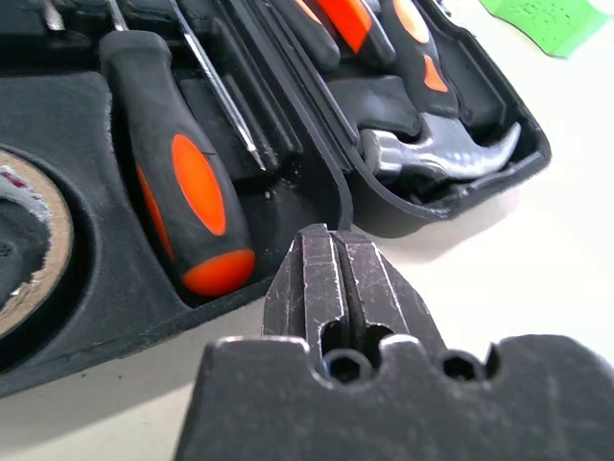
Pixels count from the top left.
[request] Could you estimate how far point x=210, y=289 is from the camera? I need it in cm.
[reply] Close to 10.5 cm.
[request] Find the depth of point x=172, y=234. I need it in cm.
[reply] Point x=172, y=234 sits about 10.2 cm away.
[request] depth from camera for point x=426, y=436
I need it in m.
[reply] 0.040 m from the camera.
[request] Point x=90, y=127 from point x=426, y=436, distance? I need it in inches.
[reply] They're about 4.4 in apart.
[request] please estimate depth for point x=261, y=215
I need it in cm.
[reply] Close to 13.4 cm.
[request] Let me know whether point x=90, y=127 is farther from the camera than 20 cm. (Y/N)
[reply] N
